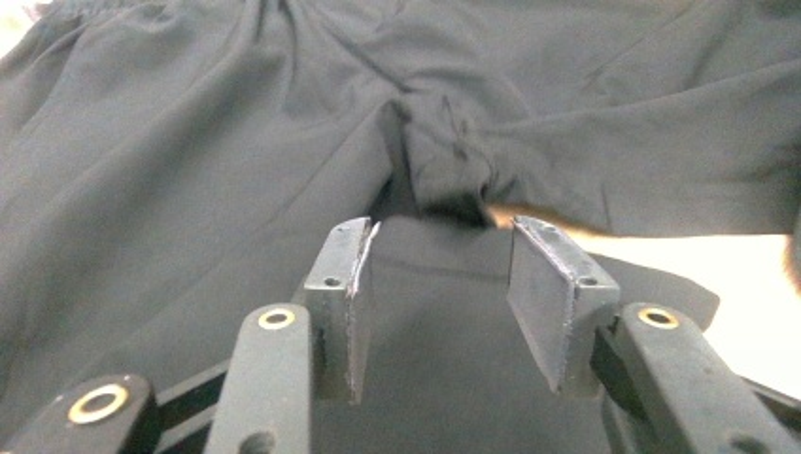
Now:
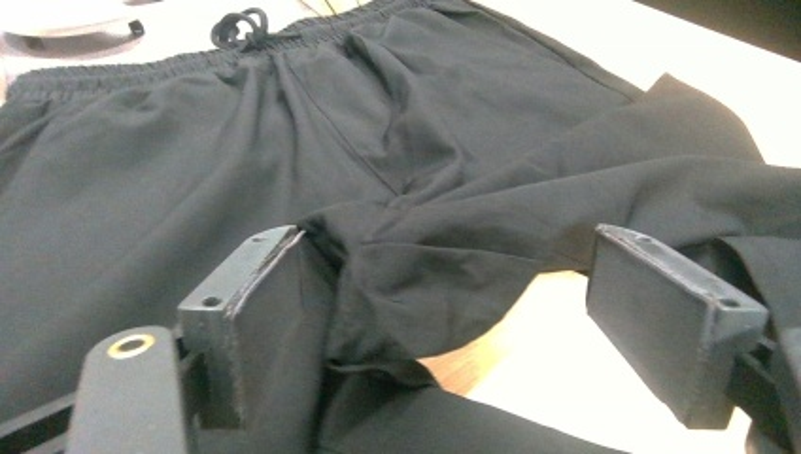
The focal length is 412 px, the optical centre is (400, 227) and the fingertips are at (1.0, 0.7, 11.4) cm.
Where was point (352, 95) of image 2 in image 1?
[348, 0]
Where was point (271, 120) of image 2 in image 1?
[273, 22]
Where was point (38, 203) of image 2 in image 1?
[80, 96]
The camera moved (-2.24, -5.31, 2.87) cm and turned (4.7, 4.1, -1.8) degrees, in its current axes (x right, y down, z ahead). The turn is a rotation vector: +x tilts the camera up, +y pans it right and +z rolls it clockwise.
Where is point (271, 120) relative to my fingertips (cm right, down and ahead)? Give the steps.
Same point in image 1: (273, 22)
Lens distortion: small
Corrected for the turn = (273, 22) rotated by (-4.7, -4.1, 1.8) degrees = (251, 54)
Parallax in y = 54 - 120 = -66 px
Pixels from centre = 54 - 227 = -173 px
Depth = (focal length · move down - pixels from centre · move ahead) / parallax = (412 · (-5.31) - (-173) · 2.87) / (-66) = (-2187.72 - (-496.51)) / (-66) = -1691.21 / (-66) = 25.6 cm
Right of the camera = (x - centre x) · depth / focal length = (271 - 400) · 25.6 / 412 = -8.0 cm
Down from the camera = (y - centre y) · depth / focal length = (120 - 227) · 25.6 / 412 = -6.6 cm
From the fingertips = (right, down, depth) - fingertips = (-8.0, -6.6, 25.6) - (1.0, 0.7, 11.4) = (-9.0, -7.3, 14.2) cm
Between the fingers? no
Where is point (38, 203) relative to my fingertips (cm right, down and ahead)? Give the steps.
Same point in image 1: (80, 96)
Lens distortion: small
Corrected for the turn = (80, 96) rotated by (-4.7, -4.1, 1.8) degrees = (43, 115)
Parallax in y = 115 - 203 = -88 px
Pixels from centre = 115 - 227 = -112 px
Depth = (focal length · move down - pixels from centre · move ahead) / parallax = (412 · (-5.31) - (-112) · 2.87) / (-88) = (-2187.72 - (-321.44)) / (-88) = -1866.28 / (-88) = 21.2 cm
Right of the camera ≈ -18.9 cm
Down from the camera ≈ -1.3 cm
From the fingertips = (right, down, depth) - fingertips = (-18.9, -1.3, 21.2) - (1.0, 0.7, 11.4) = (-19.9, -2.0, 9.8) cm
Between the fingers? no
